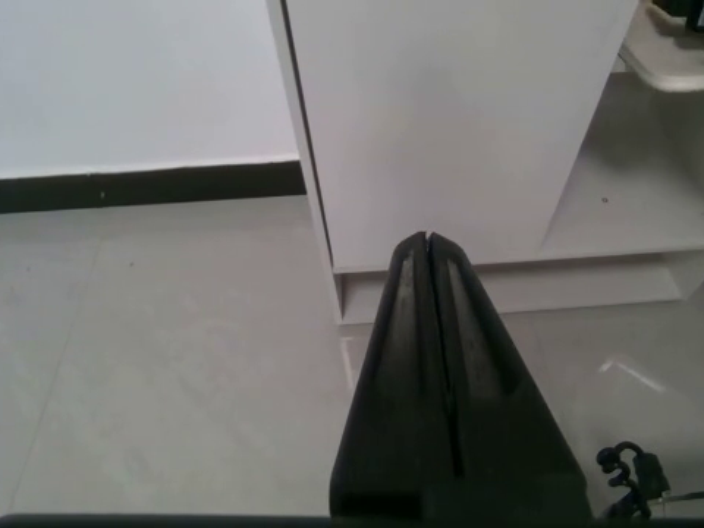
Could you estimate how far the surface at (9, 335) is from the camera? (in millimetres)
Roughly 606 mm from the viewpoint.

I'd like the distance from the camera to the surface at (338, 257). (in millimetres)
455 mm or so.

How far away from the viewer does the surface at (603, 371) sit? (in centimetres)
Estimated at 52.4 cm.

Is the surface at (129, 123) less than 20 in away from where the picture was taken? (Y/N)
N.

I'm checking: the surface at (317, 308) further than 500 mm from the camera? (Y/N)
Y.

